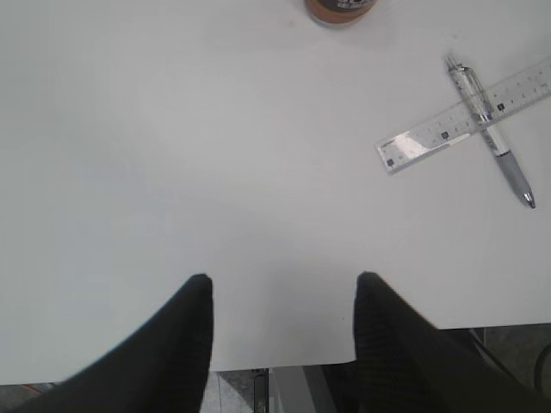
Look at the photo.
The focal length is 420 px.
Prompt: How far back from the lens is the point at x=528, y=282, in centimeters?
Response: Its depth is about 37 cm.

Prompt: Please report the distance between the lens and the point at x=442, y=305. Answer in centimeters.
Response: Approximately 37 cm.

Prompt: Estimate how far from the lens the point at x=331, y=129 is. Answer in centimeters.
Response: 35 cm from the camera.

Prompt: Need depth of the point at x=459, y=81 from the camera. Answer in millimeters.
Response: 354 mm, roughly.

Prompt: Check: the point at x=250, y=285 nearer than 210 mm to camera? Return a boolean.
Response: false

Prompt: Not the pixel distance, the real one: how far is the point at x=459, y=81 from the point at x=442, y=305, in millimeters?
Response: Roughly 191 mm.

